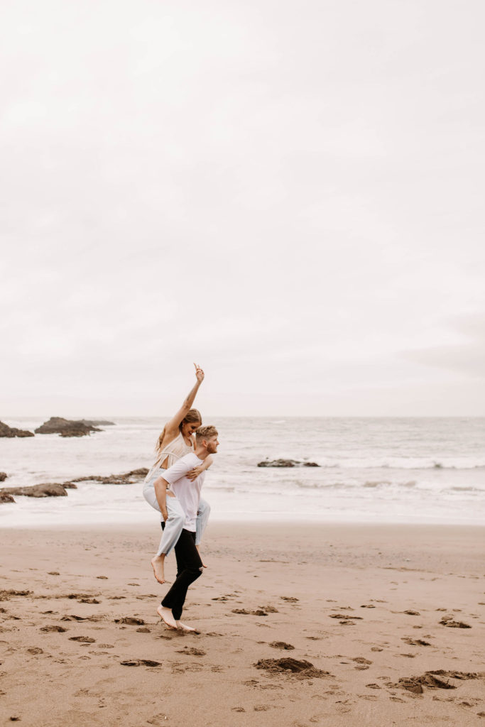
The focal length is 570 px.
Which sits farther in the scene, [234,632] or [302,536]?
[302,536]

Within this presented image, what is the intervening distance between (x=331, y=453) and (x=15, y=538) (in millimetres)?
31039

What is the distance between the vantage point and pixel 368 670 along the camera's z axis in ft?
14.2

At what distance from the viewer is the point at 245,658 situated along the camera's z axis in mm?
4516

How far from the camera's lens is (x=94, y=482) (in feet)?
70.5

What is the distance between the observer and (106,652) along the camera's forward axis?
4504 millimetres

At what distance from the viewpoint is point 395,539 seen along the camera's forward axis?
38.0ft

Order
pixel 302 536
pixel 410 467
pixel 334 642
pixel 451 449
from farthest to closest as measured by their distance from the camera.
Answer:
pixel 451 449
pixel 410 467
pixel 302 536
pixel 334 642

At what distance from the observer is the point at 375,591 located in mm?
7547

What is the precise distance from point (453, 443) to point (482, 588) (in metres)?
45.0

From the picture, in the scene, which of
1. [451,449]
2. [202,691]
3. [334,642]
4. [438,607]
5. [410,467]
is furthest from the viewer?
[451,449]

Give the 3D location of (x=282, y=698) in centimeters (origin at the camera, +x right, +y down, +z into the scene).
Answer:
(26, 219, 372)

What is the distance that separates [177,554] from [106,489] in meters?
15.6

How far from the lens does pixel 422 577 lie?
856cm

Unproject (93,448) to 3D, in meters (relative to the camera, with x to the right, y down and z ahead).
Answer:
(-10.90, 6.21, 41.75)

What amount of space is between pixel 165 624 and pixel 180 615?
0.33 metres

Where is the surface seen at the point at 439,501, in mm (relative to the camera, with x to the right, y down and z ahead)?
(6202, 4339, 17938)

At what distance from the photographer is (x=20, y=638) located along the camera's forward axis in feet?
15.5

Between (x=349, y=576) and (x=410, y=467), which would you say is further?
(x=410, y=467)

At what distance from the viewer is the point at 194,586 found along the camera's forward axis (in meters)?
7.41

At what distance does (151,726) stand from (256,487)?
1820 centimetres

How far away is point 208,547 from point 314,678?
6.76 m

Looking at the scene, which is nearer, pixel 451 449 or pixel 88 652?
pixel 88 652
